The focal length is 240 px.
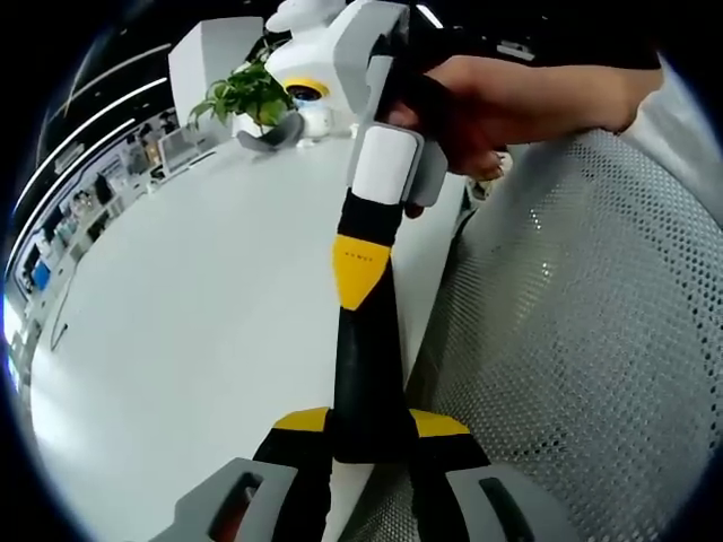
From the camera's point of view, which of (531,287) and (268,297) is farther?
(268,297)

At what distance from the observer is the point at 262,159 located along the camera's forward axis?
0.454 meters

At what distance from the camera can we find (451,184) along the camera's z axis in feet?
1.002

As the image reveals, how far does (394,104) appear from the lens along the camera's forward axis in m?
0.071

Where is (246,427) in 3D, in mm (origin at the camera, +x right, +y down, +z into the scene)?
(-79, 86, 116)

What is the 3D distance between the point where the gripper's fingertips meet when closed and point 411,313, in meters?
0.062

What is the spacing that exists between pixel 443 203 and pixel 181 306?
31.3 centimetres

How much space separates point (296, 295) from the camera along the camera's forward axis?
18.4 centimetres

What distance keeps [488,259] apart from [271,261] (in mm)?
190

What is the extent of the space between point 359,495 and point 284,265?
0.189 m

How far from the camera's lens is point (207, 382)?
0.438ft

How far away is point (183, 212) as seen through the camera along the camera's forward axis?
1.061ft

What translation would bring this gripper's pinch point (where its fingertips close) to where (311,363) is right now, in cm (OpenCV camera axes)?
(-3.8, -0.3, 2.2)

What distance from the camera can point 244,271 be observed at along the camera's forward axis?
8.11 inches

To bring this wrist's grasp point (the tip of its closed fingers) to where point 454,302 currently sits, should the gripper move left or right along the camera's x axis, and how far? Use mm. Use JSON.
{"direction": "right", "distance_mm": 66}

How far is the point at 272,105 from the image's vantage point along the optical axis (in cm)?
43.9

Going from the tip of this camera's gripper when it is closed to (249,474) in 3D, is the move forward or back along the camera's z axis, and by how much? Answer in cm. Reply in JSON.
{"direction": "back", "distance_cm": 7.6}

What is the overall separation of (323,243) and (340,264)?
127 millimetres

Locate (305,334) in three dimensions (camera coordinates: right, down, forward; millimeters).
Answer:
(-48, 31, 160)

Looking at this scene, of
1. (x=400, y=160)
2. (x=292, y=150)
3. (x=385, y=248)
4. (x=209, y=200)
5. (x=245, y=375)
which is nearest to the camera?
(x=400, y=160)

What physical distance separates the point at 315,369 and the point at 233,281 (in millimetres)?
125

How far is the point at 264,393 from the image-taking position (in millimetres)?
132

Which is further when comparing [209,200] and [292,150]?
[292,150]

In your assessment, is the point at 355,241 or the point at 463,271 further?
the point at 463,271

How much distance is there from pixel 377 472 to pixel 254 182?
1.453 ft

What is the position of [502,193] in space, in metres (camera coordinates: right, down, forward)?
(0.109, -0.082, 0.171)

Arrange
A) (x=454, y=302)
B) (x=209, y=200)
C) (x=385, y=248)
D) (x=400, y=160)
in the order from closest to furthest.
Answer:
(x=400, y=160), (x=385, y=248), (x=454, y=302), (x=209, y=200)
